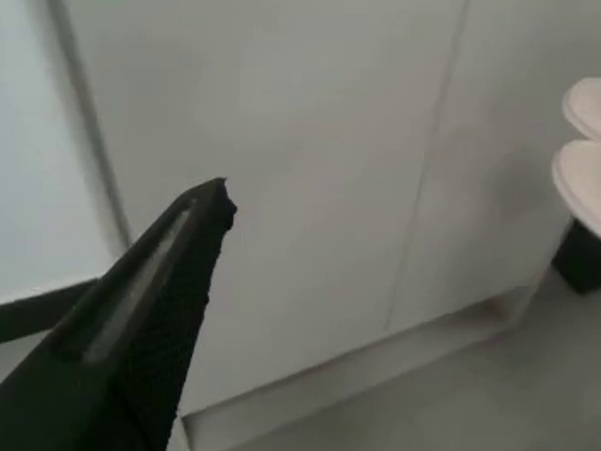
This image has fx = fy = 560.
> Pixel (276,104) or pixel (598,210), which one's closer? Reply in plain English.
When pixel (598,210) and pixel (276,104) are compared by distance to the camera, the closer is pixel (598,210).
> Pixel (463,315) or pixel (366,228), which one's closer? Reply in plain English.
When pixel (366,228) and pixel (463,315) are compared by distance to the camera, the closer is pixel (366,228).
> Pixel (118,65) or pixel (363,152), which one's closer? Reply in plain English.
When pixel (363,152) and pixel (118,65) are compared by distance to the camera, the closer is pixel (118,65).
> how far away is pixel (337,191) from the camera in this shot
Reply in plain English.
Seen from the camera, pixel (337,191) lies at a depth of 50.3 centimetres.
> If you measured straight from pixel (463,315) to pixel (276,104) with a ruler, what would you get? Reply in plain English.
Measured point to point, pixel (463,315) and pixel (276,104) are 64.8 centimetres apart.
